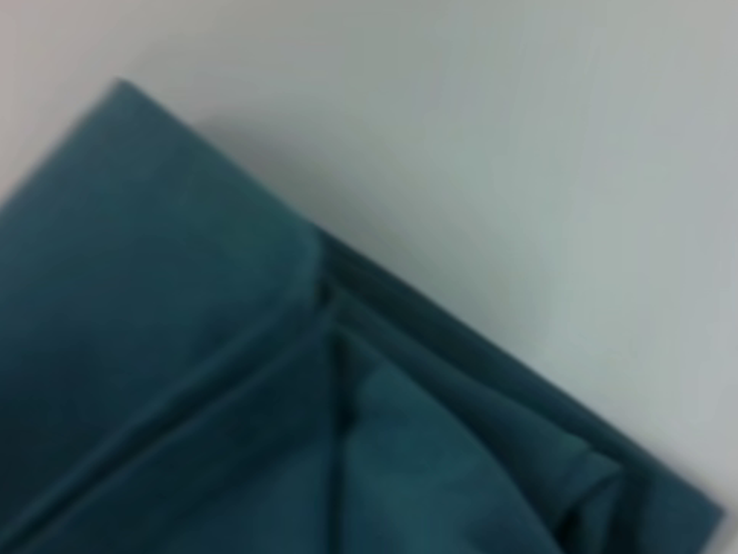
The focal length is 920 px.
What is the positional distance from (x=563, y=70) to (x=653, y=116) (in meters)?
0.034

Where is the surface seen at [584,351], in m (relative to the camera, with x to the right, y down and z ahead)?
(0.064, 0.022, 0.270)

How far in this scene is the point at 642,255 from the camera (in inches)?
11.00

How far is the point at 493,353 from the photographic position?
273 mm

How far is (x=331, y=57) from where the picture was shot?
327 mm

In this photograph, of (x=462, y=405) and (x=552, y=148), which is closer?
(x=462, y=405)

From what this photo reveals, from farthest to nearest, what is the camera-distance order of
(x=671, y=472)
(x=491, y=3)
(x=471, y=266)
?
(x=491, y=3) > (x=471, y=266) > (x=671, y=472)

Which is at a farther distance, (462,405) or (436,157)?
(436,157)

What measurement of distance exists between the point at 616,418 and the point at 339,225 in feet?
0.349

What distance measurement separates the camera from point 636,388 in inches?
10.36

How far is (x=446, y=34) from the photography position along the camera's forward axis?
1.061ft

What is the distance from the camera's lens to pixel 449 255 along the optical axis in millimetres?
290

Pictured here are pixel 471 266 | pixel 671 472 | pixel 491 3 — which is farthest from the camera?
pixel 491 3

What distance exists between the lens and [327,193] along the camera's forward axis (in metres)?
0.306

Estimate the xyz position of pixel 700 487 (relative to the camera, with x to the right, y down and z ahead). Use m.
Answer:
(0.091, 0.058, 0.250)

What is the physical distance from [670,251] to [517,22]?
99mm

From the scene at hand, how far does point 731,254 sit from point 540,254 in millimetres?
57

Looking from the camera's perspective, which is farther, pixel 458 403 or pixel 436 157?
pixel 436 157

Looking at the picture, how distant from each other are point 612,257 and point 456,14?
0.106 metres

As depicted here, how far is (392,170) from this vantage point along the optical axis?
0.305 m

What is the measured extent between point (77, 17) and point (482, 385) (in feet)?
0.678

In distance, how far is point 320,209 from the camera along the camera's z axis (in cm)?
30.4

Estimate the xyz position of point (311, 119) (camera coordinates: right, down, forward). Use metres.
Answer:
(-0.019, -0.053, 0.318)
